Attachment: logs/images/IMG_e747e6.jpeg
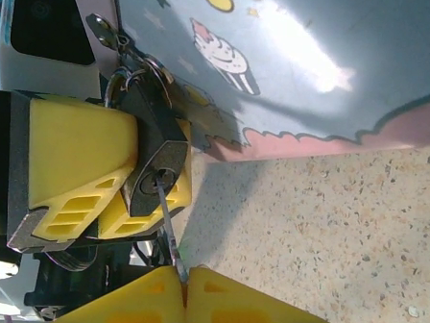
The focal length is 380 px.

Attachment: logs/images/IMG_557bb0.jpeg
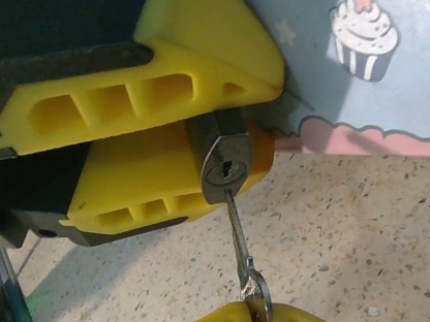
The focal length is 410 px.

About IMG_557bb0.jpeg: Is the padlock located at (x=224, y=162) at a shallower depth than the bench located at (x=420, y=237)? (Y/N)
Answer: Y
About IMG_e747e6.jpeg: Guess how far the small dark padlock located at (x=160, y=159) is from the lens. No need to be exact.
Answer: 106 mm
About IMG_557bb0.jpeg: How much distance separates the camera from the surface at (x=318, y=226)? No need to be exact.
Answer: 182 mm
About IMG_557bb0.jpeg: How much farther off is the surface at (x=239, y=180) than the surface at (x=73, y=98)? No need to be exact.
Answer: 25 mm
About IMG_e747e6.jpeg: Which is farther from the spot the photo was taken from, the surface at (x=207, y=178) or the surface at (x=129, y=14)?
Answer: the surface at (x=207, y=178)
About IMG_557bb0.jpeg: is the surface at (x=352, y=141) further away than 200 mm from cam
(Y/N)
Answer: N
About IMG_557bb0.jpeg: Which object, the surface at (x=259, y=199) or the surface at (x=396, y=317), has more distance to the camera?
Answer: the surface at (x=259, y=199)
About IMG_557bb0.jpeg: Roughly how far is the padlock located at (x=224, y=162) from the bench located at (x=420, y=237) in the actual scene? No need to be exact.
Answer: 90 mm
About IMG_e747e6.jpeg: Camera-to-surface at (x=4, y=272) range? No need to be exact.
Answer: 267 mm
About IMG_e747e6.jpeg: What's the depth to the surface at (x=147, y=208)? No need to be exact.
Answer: 126 mm
